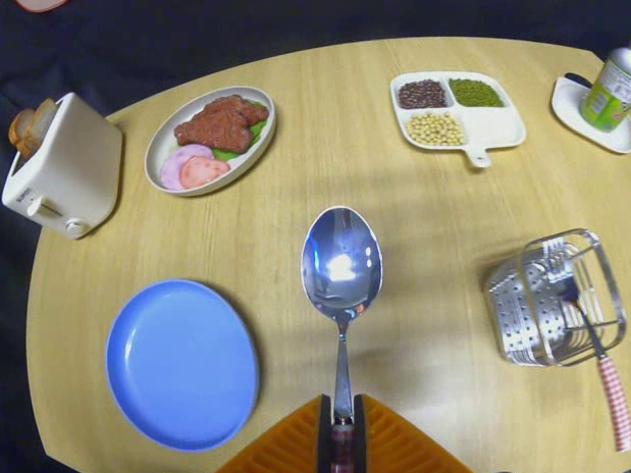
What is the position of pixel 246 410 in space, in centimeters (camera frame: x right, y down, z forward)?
(-6.5, 17.2, 25.2)

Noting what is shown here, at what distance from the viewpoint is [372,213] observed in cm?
33.3

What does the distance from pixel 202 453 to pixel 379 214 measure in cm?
34.6

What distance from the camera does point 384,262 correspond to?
0.309m

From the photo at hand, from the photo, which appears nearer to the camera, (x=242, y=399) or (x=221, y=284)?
(x=242, y=399)

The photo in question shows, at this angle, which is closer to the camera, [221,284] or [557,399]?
[557,399]

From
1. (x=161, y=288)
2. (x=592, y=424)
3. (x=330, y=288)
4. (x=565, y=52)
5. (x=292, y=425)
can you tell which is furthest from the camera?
(x=565, y=52)

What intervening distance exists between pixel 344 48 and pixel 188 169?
1.110ft

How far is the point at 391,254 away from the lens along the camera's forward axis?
12.20 inches

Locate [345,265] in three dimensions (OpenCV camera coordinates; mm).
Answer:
(14, 16, 161)

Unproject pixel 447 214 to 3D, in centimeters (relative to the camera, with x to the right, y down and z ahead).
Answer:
(12.8, -2.7, 31.0)

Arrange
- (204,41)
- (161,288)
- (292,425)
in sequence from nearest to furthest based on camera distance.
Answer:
(292,425) → (161,288) → (204,41)

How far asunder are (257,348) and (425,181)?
0.845 ft

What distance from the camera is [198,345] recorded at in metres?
0.314

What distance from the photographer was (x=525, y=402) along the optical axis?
0.221 metres

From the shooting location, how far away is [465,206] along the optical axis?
1.012ft

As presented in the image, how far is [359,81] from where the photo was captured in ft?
1.399

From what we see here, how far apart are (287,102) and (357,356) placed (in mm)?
384

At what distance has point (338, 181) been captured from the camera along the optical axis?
0.359 metres

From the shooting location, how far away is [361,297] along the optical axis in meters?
0.157

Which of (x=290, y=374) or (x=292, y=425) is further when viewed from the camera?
(x=290, y=374)

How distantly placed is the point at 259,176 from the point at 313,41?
37.0 centimetres

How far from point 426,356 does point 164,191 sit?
1.207 feet
